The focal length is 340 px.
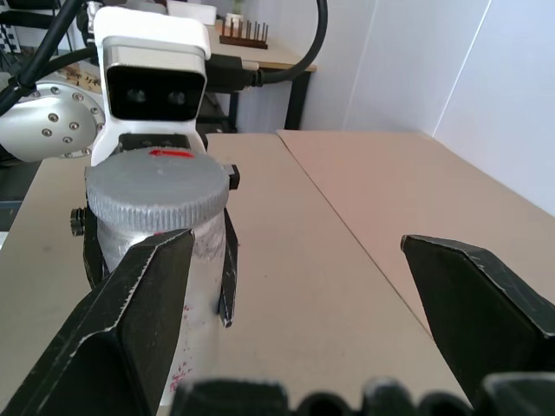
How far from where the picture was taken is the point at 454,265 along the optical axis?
0.254 feet

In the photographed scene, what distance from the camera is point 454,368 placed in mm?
78

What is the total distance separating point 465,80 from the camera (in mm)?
728

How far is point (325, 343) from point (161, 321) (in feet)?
0.861

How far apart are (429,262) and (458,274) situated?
13mm

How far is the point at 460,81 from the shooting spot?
0.739m

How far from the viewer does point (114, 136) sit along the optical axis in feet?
0.544

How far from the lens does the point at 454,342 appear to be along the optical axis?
7.8 cm

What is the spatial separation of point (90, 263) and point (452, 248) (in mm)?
132

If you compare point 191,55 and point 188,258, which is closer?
point 188,258

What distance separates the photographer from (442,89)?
780 mm

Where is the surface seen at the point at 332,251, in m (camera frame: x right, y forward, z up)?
(0.071, 0.419, -0.054)

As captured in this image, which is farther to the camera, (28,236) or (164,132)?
(28,236)

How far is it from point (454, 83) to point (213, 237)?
2.627ft

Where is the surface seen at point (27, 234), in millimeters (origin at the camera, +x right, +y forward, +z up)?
(-265, 361, -28)

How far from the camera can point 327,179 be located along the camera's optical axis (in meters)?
0.570

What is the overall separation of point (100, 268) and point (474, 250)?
12.9cm

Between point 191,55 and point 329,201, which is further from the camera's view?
point 329,201

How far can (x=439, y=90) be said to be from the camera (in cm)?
78.7

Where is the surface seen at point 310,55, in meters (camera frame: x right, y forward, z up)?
(0.020, 0.191, 0.085)

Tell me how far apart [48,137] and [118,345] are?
0.202 meters

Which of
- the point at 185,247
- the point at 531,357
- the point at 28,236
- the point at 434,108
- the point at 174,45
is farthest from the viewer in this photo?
the point at 434,108

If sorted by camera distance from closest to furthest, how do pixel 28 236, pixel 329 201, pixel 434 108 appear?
pixel 28 236 < pixel 329 201 < pixel 434 108
